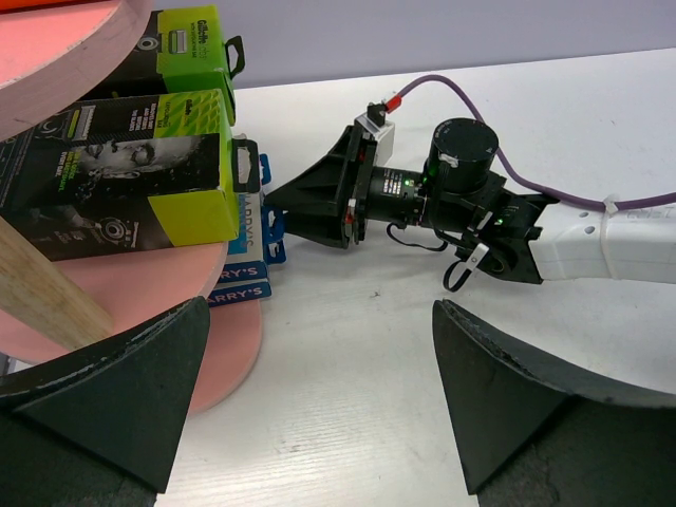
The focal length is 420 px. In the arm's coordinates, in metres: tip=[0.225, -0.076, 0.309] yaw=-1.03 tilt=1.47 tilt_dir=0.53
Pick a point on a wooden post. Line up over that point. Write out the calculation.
Wooden post: at (38, 296)
Spot straight below the gripper: (327, 447)
Error right in the image: about -0.135 m
Error up in the image: about 0.023 m
Image right, in the arm's axes = (cos(yaw), sin(yaw)) = (cos(-1.03), sin(-1.03)) = (0.515, -0.857)
Image up, in the arm's axes = (-sin(yaw), cos(yaw)) = (0.857, 0.515)
Move = error right * image right + error up * image up = -0.135 * (0.515, -0.857) + 0.023 * (0.857, 0.515) = (-0.050, 0.128) m
Goal = tip + move = (0.225, -0.076) + (-0.050, 0.128) = (0.175, 0.052) m
Length of the move = sqrt((-0.050)^2 + 0.128^2) = 0.137 m
Already lined up (within 0.02 m)? 0.137 >= 0.02, so no
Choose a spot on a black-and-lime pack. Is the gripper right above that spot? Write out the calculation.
Black-and-lime pack: at (113, 174)
Spot straight below the gripper: (327, 447)
Error right in the image: about -0.131 m
Error up in the image: about 0.112 m
Image right, in the arm's axes = (cos(yaw), sin(yaw)) = (cos(-1.03), sin(-1.03)) = (0.515, -0.857)
Image up, in the arm's axes = (-sin(yaw), cos(yaw)) = (0.857, 0.515)
Move = error right * image right + error up * image up = -0.131 * (0.515, -0.857) + 0.112 * (0.857, 0.515) = (0.029, 0.170) m
Goal = tip + move = (0.225, -0.076) + (0.029, 0.170) = (0.254, 0.094) m
Length of the move = sqrt(0.029^2 + 0.170^2) = 0.172 m
Lined up (within 0.02 m)? 0.172 >= 0.02, so no
